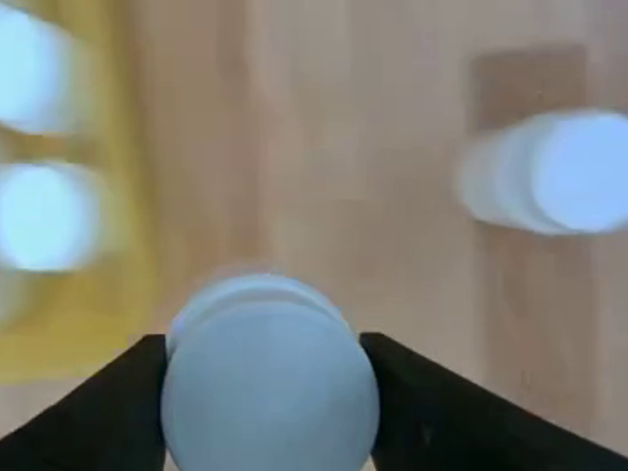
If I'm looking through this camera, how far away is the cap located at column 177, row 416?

3.4 in

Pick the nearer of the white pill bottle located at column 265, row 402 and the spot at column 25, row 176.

The white pill bottle located at column 265, row 402

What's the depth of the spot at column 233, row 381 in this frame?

3.5 in

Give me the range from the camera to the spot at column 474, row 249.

10.1 in

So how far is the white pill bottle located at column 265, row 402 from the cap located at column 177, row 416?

0.6 in

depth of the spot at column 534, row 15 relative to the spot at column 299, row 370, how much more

6.3 in

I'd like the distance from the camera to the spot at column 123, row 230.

9.4 in

